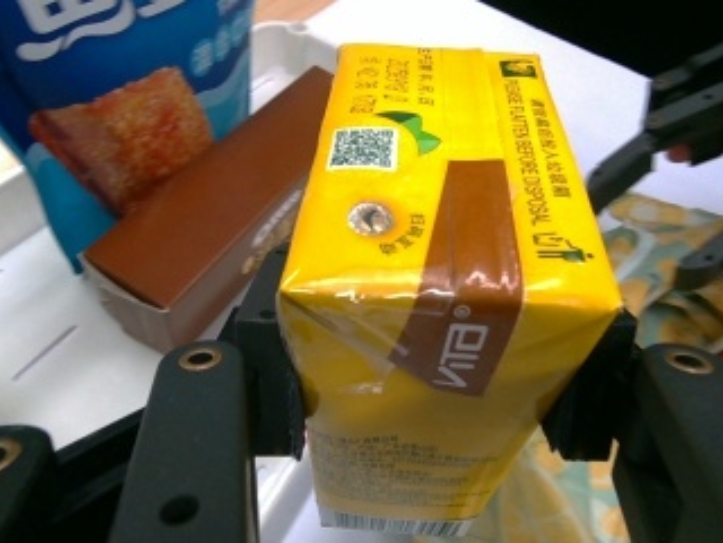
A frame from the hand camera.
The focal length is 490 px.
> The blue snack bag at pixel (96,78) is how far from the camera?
The depth at the blue snack bag at pixel (96,78) is 0.187 m.
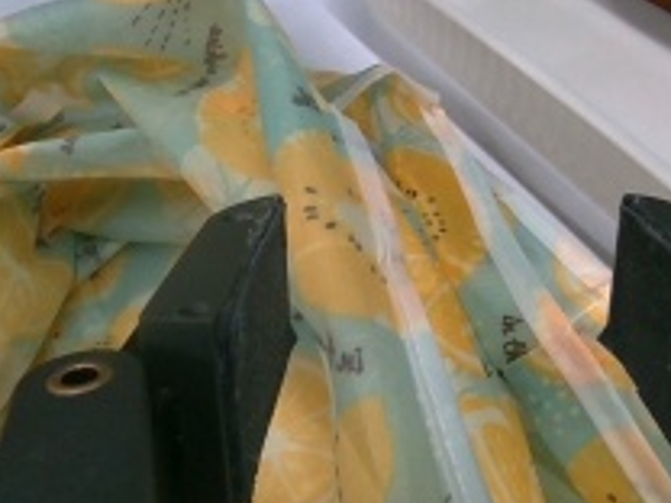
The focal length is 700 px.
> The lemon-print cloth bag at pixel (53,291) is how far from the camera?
The depth at the lemon-print cloth bag at pixel (53,291) is 0.220 m.
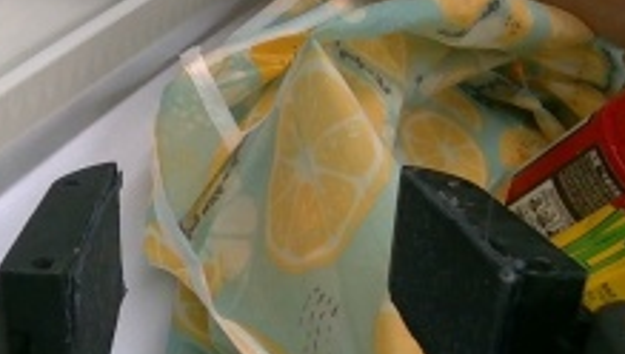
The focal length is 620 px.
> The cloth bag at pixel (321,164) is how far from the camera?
The depth at the cloth bag at pixel (321,164) is 0.144 m.
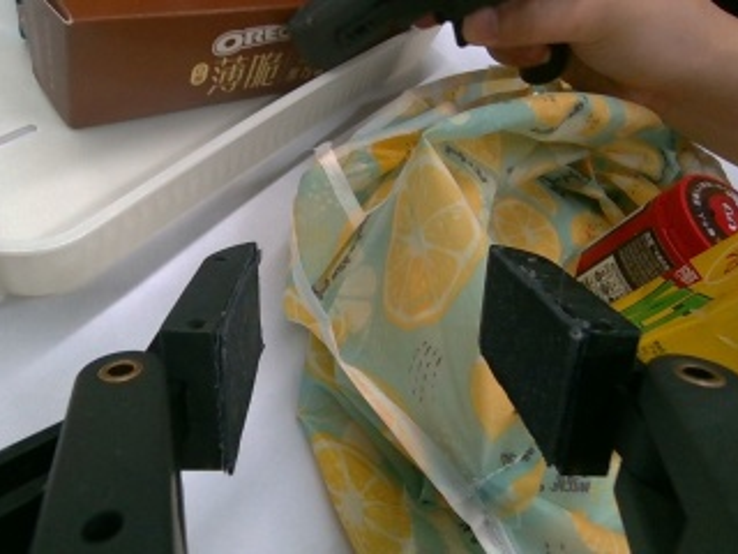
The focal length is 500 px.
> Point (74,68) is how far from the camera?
The depth at point (74,68) is 0.174 m.
